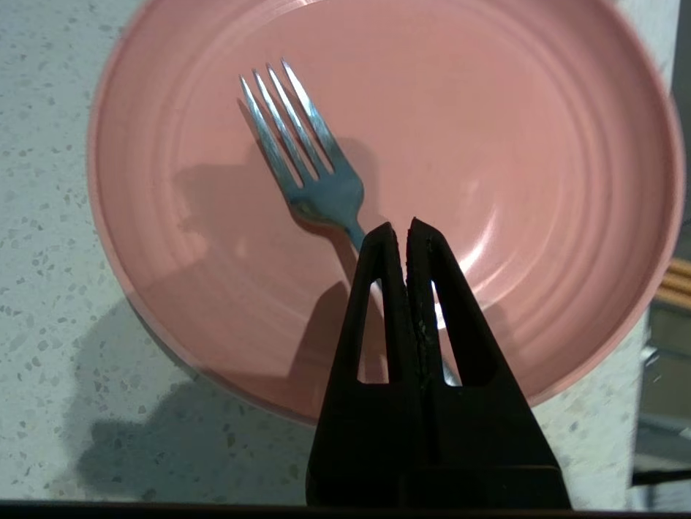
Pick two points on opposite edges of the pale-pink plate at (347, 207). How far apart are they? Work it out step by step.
Actual size ≈ 19.2 cm
Opposite edges: (92, 207), (681, 207)
Size in the image = 681 - 92 = 589 px
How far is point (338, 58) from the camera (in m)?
0.19
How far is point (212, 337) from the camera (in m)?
0.15
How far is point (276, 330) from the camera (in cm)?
16.0
